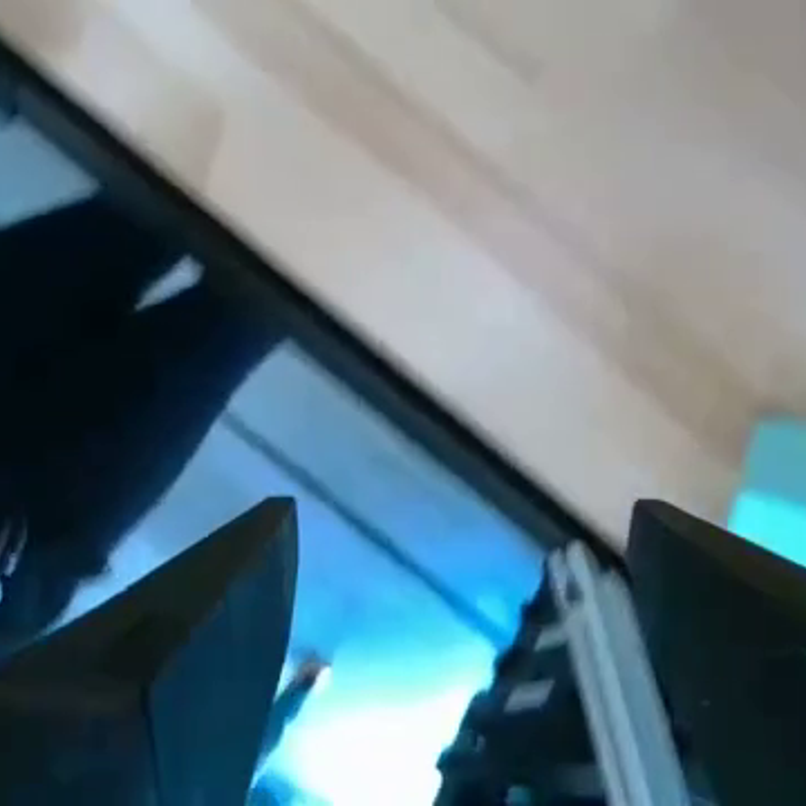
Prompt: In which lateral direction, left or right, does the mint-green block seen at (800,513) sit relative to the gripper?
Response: Right

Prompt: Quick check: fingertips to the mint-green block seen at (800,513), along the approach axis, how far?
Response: 2.5 inches

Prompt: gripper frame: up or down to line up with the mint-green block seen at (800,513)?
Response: Down

